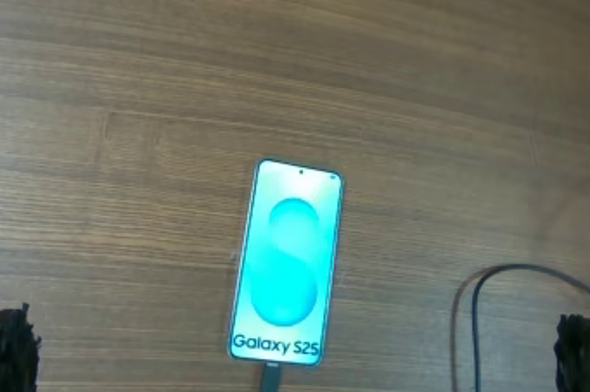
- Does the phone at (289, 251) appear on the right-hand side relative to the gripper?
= Nope
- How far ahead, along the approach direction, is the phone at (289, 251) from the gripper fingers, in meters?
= 0.274
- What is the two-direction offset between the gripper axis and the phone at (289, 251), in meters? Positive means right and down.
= (-0.013, 0.185)
